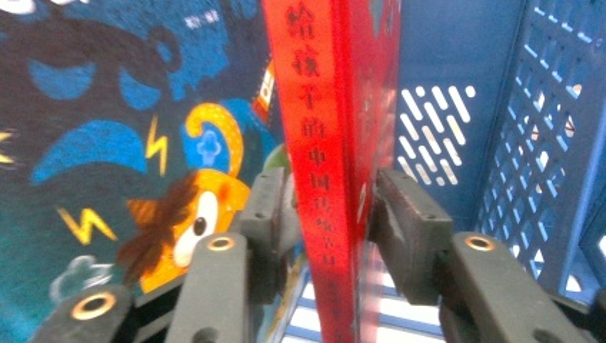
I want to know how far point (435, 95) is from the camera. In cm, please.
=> 22.0 centimeters from the camera.
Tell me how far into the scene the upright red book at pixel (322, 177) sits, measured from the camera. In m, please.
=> 0.056 meters.
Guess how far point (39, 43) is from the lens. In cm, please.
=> It's 8.5 centimeters away.
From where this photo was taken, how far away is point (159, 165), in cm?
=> Somewhere near 12.1 centimeters.
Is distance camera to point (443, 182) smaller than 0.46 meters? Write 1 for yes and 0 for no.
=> 1
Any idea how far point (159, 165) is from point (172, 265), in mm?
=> Roughly 42 millimeters in a straight line.
